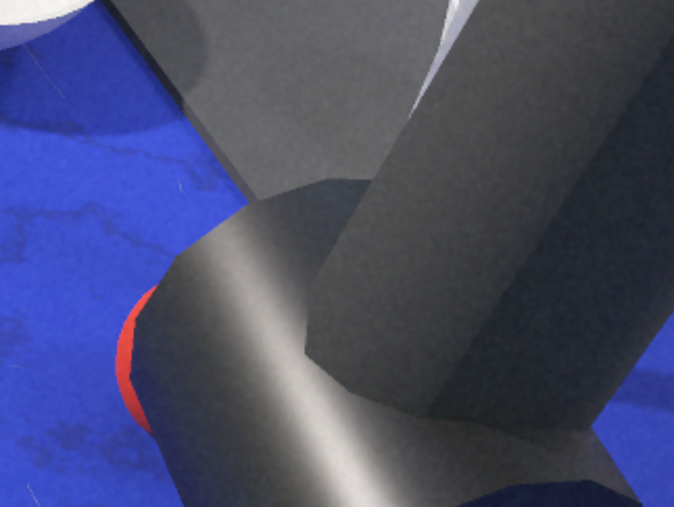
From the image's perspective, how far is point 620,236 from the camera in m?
0.349

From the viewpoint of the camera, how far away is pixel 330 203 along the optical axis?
42.3 cm

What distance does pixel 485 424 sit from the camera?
1.228ft

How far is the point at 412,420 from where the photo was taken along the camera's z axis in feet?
1.231

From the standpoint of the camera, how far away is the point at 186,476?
0.414 metres

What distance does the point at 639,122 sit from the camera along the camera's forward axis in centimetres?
33.6
